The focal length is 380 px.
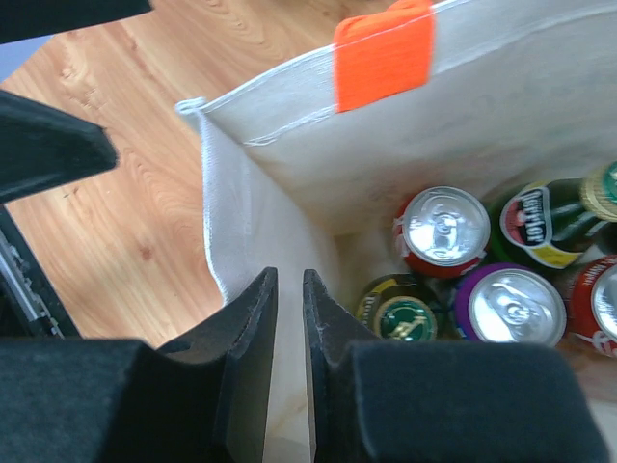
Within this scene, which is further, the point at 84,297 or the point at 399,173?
the point at 84,297

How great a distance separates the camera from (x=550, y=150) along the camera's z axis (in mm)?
236

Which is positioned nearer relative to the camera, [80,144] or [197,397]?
[197,397]

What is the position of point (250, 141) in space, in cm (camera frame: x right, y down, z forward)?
(-2.5, -3.9, 16.6)

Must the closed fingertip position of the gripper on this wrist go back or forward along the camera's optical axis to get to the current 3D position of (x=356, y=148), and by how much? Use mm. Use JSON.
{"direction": "forward", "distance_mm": 47}

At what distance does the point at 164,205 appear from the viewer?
0.43 meters

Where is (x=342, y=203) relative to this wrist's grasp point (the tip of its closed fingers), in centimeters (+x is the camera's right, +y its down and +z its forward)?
(3.3, -3.8, 11.8)

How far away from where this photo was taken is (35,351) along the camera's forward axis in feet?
0.11

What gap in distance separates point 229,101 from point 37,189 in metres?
0.07

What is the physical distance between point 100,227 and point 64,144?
397mm

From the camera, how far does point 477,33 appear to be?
145 millimetres

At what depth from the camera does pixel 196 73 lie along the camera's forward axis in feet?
1.48

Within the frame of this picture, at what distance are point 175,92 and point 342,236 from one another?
28.2 cm

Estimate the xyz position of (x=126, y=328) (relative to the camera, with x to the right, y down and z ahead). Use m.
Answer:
(-0.195, 0.109, 0.407)

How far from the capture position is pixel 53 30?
14.2cm

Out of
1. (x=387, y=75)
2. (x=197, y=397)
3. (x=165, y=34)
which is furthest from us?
(x=165, y=34)

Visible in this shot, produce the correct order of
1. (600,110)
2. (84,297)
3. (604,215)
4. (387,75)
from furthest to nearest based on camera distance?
(84,297) → (600,110) → (604,215) → (387,75)

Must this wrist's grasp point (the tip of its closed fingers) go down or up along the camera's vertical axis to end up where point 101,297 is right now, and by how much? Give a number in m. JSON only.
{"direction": "down", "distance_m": 0.058}

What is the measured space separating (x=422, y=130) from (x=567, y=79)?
2.71 inches

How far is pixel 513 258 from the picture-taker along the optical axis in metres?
0.26

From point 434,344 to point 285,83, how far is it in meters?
0.13

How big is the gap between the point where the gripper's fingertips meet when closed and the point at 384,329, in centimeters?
6.1

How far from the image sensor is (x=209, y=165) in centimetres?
13.9

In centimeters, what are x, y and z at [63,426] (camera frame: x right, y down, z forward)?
(-1.9, 1.6, 3.0)

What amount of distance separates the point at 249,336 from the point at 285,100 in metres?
0.10

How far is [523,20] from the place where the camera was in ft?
0.47
